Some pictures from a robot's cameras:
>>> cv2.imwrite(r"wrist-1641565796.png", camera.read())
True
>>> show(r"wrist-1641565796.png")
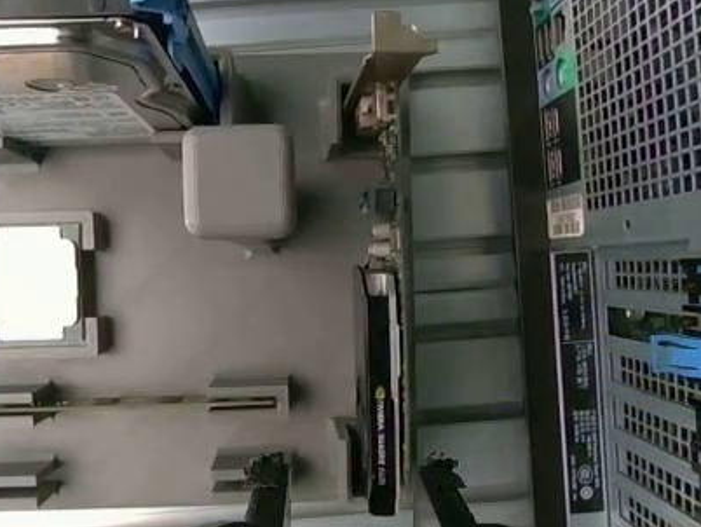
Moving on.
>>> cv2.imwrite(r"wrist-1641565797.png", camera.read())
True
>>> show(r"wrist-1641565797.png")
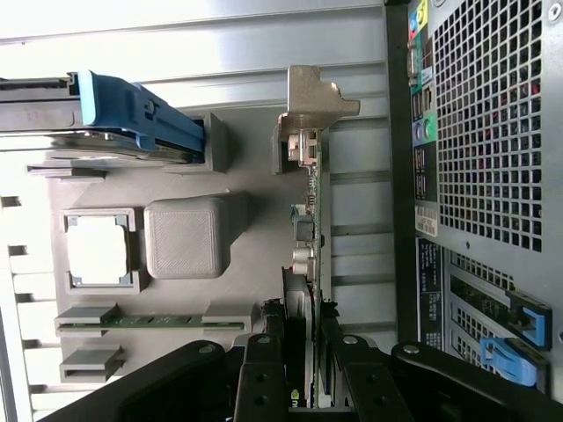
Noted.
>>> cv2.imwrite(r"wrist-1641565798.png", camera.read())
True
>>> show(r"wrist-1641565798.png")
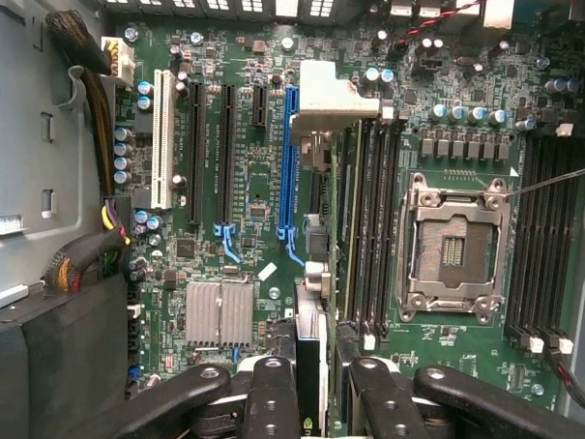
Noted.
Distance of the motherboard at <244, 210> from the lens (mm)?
255 millimetres
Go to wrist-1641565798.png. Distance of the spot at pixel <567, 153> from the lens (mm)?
256 millimetres
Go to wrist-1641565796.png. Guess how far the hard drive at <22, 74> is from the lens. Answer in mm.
194 millimetres
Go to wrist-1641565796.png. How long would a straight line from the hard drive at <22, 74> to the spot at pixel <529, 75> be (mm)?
213 millimetres
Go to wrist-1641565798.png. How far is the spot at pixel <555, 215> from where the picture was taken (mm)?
261 millimetres
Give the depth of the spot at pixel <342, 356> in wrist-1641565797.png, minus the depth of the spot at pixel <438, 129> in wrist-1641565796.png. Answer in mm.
-233 millimetres
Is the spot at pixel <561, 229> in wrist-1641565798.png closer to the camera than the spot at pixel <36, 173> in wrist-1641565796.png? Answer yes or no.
yes
